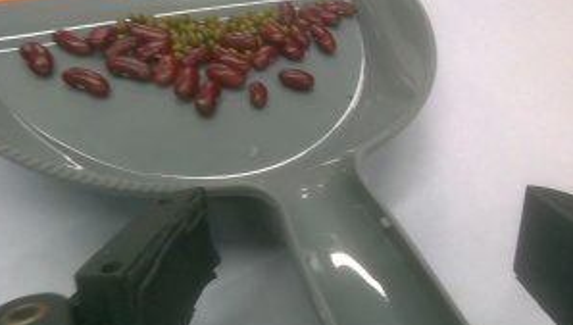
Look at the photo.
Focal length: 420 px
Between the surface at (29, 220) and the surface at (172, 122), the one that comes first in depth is the surface at (29, 220).
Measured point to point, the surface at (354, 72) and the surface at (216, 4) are 2.8 inches apart.
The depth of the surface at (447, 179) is 6.3 inches.
